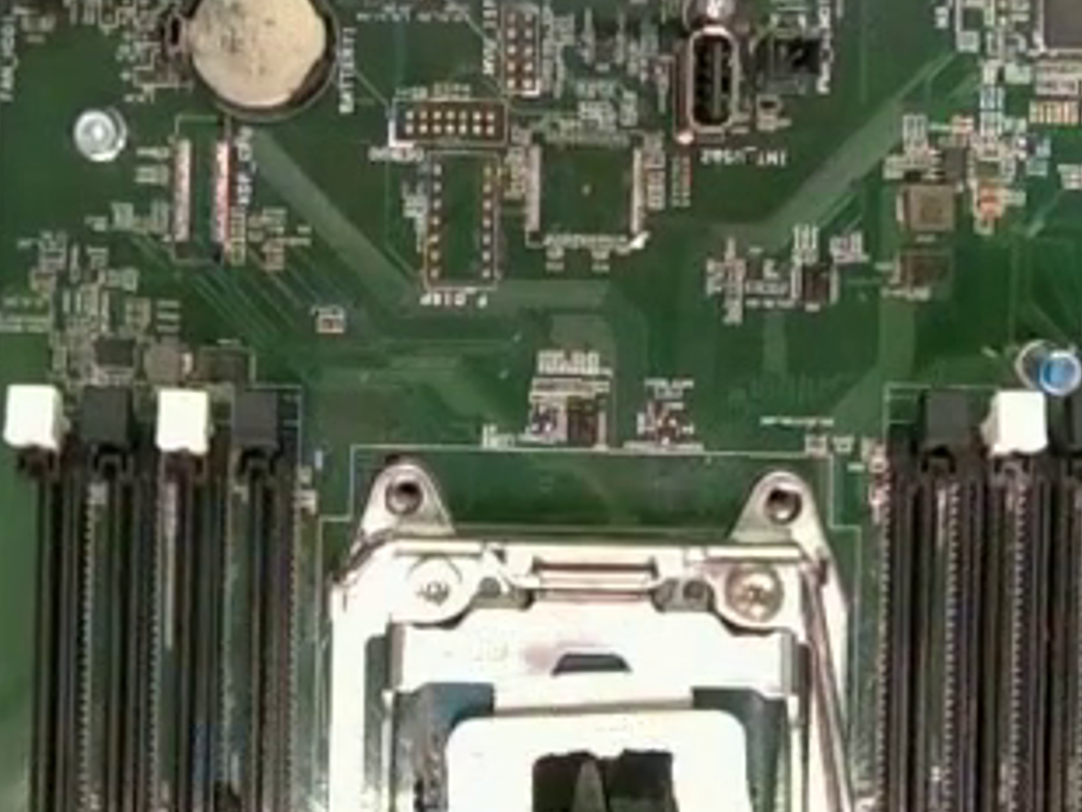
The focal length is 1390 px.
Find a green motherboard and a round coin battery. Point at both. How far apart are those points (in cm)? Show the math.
Green motherboard: at (558, 78), depth ≈ 20.9 cm
Round coin battery: at (253, 33), depth ≈ 20.2 cm
Gap across the image ≈ 4.5 cm
Depth gap = 20.9 - 20.2 = 0.7 cm
Distance = sqrt(gap across the image^2 + depth gap^2) = sqrt(4.5^2 + 0.7^2) = 4.6 cm
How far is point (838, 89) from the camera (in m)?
0.210
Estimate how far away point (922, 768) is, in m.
0.205
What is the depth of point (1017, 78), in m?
0.210
